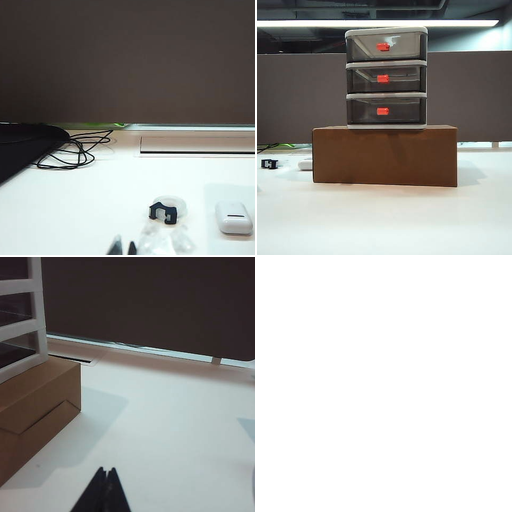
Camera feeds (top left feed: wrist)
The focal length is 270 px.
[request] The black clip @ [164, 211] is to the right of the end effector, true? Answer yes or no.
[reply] yes
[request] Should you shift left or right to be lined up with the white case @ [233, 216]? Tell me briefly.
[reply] From what I can see, right.
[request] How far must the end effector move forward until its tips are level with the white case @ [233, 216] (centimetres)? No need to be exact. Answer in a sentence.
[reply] I'd say 20 cm.
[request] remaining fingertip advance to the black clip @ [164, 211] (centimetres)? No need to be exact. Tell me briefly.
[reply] Approx. 22 cm.
